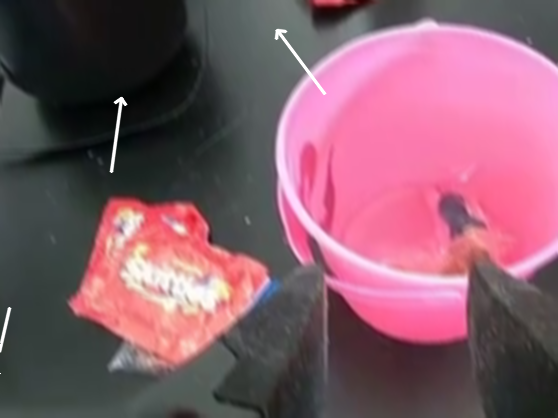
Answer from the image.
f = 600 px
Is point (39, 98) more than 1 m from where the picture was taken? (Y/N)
N
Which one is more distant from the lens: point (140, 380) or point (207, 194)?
point (207, 194)
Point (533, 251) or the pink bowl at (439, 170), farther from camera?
pink bowl at (439, 170)
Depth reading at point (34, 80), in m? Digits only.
0.421
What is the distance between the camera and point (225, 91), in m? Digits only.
0.457
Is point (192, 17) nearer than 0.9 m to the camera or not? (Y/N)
Y
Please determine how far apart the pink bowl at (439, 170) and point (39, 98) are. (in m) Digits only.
0.292
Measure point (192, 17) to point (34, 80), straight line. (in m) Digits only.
0.147
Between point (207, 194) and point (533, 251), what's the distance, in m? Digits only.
0.211
